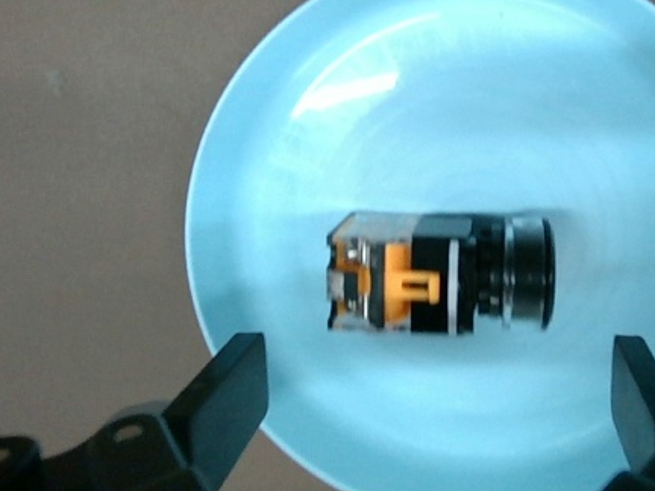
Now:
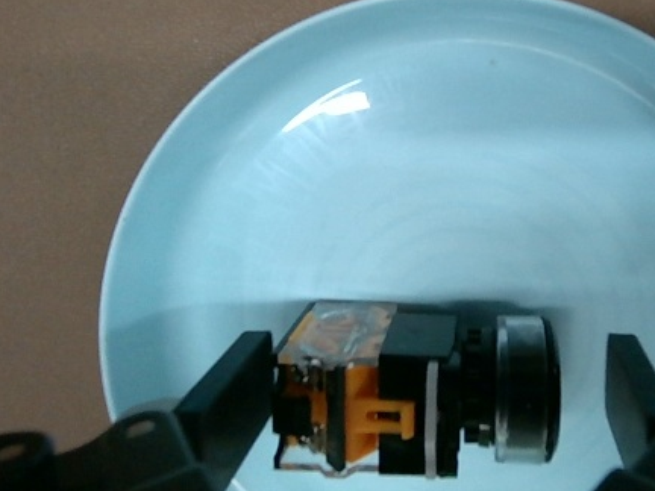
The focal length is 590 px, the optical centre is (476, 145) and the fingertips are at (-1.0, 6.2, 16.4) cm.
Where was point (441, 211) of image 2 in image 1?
[460, 137]
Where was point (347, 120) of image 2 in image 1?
[383, 64]
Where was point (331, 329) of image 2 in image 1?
[370, 226]
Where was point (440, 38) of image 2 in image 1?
out of view
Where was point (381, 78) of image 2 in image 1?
[411, 28]
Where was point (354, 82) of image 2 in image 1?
[389, 30]
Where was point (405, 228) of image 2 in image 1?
[430, 151]
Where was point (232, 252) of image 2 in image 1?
[288, 171]
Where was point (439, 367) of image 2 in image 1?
[459, 247]
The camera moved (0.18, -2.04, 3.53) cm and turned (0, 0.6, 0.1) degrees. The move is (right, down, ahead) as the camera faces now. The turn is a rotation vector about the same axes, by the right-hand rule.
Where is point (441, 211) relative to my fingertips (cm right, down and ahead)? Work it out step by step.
Same point in image 1: (460, 137)
Lens distortion: small
With the camera's turn undone = (460, 137) rotated by (0, -0.6, -0.1) degrees = (454, 137)
Parallax in y = 137 - 211 = -74 px
Pixels from centre = 137 - 145 = -8 px
Depth = (focal length × move down - pixels from centre × move ahead) / parallax = (590 × (-2.04) - (-8) × 3.53) / (-74) = (-1203.6 - (-28.24)) / (-74) = -1175.36 / (-74) = 15.9 cm
Right of the camera = (x - centre x) × depth / focal length = (441 - 476) × 15.9 / 590 = -0.9 cm
Down from the camera = (y - centre y) × depth / focal length = (211 - 145) × 15.9 / 590 = 1.8 cm
Offset = (right, down, depth) - fingertips = (-0.9, 1.8, 15.9) - (-1.0, 6.2, 16.4) = (0.1, -4.4, -0.5) cm
Between the fingers? no
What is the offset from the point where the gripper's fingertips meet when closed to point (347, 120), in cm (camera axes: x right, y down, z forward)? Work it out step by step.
Same point in image 1: (383, 64)
Lens distortion: small
With the camera's turn undone = (383, 64) rotated by (0, -0.6, -0.1) degrees = (377, 64)
Parallax in y = 64 - 120 = -56 px
Pixels from centre = 64 - 145 = -81 px
Depth = (focal length × move down - pixels from centre × move ahead) / parallax = (590 × (-2.04) - (-81) × 3.53) / (-56) = (-1203.6 - (-285.93)) / (-56) = -917.67 / (-56) = 16.4 cm
Right of the camera = (x - centre x) × depth / focal length = (347 - 476) × 16.4 / 590 = -3.6 cm
Down from the camera = (y - centre y) × depth / focal length = (120 - 145) × 16.4 / 590 = -0.7 cm
Offset = (right, down, depth) - fingertips = (-3.6, -0.7, 16.4) - (-1.0, 6.2, 16.4) = (-2.6, -6.9, 0.0) cm
Between the fingers? no
